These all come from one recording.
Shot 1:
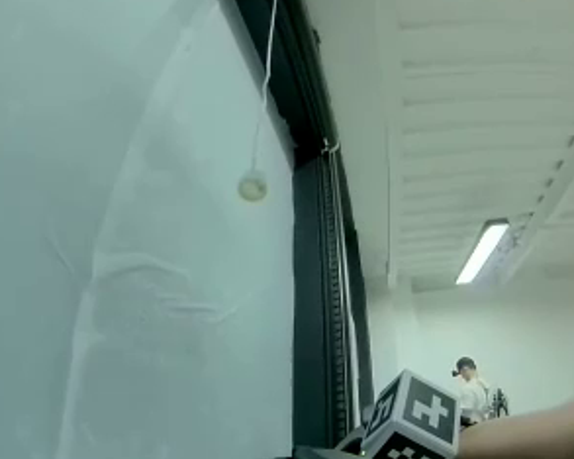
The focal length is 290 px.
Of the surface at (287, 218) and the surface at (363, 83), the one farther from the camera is the surface at (363, 83).
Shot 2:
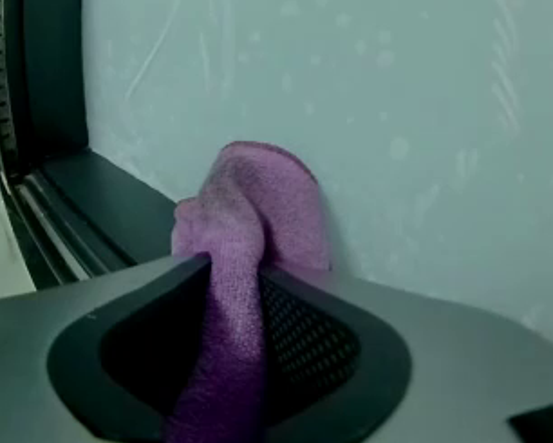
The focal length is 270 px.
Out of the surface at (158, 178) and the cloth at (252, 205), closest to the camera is the cloth at (252, 205).
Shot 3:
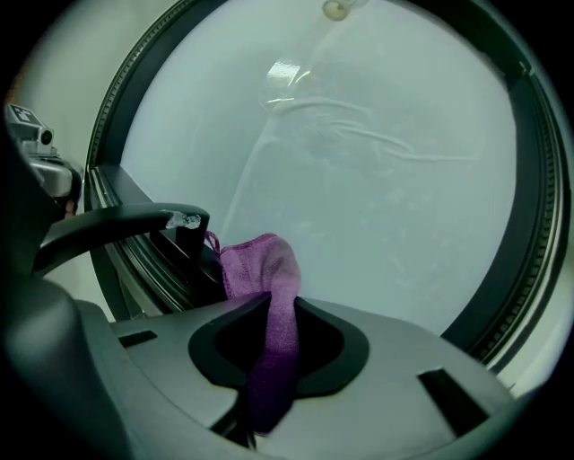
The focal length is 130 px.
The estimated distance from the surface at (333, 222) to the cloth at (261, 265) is 0.08 meters.
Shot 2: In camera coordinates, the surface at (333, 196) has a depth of 0.12 meters.
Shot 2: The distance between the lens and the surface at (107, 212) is 0.17 meters.
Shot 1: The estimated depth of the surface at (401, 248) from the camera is 2.82 meters.
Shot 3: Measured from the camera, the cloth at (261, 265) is 0.11 meters away.
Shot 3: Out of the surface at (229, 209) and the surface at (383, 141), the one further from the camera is the surface at (229, 209).
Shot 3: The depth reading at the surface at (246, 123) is 0.12 meters.
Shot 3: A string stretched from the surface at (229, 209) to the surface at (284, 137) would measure 0.10 meters.
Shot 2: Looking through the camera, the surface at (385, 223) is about 0.12 meters away.
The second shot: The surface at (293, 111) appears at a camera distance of 0.11 meters.
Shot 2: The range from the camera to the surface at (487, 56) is 0.07 meters.
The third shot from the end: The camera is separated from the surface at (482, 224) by 2.50 meters.
